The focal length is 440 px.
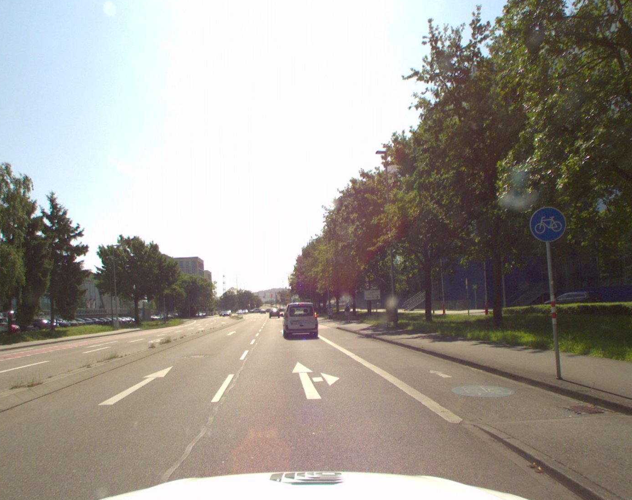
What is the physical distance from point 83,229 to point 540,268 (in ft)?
166

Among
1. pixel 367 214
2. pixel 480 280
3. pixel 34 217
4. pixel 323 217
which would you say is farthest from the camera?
pixel 480 280

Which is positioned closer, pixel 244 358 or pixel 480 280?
pixel 244 358

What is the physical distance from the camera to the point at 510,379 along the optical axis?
8368mm

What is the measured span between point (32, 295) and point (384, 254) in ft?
93.4

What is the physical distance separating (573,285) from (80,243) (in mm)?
55300

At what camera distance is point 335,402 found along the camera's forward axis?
21.7ft

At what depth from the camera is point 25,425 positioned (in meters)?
5.62

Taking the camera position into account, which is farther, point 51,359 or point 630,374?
point 51,359

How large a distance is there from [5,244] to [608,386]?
1376 inches

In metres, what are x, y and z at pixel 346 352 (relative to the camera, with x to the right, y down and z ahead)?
(0.95, 3.28, 13.91)

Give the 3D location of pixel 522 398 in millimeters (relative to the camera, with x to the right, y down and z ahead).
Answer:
(3142, 2244, 6613)

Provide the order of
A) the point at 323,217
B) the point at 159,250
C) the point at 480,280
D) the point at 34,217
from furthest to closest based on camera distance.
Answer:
the point at 159,250 > the point at 480,280 > the point at 323,217 > the point at 34,217

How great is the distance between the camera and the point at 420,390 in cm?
736

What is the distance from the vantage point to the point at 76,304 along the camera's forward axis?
43.0 m

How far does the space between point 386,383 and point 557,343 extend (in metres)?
5.85

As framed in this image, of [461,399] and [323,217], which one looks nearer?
[461,399]

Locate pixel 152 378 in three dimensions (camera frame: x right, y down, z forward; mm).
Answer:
(-3739, 2887, 9638)

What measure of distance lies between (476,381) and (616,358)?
3372 mm

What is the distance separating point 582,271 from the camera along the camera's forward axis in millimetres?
46725

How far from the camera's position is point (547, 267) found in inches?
2108

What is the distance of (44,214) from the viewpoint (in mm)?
41645

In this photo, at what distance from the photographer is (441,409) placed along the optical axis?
6.10 meters
